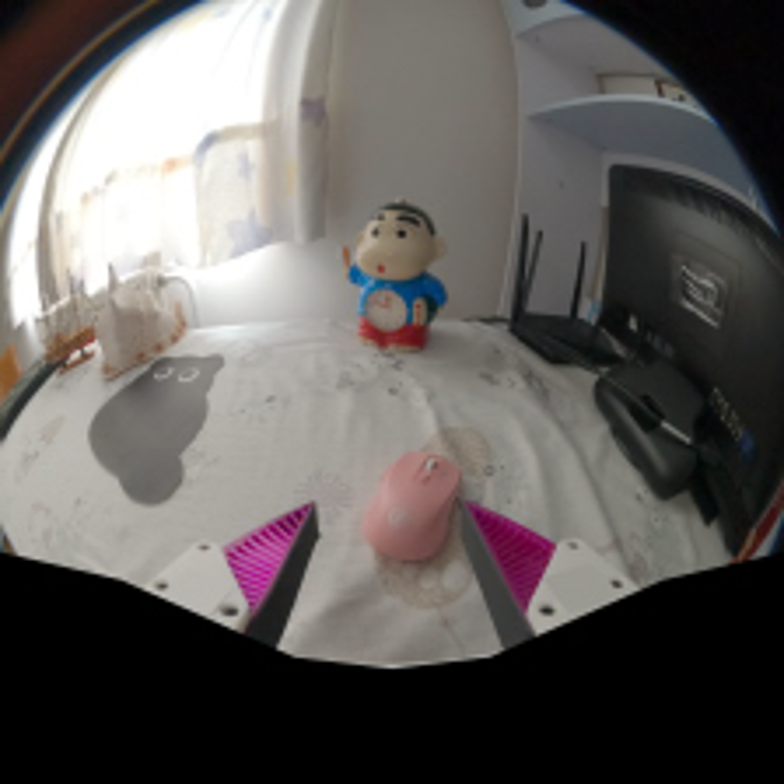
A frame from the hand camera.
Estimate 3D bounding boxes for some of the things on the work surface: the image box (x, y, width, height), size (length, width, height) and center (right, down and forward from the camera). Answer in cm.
1. pink computer mouse: [364, 452, 98, 108], [9.1, 6.0, 3.3], [1.9, 9.1, 23.4] cm

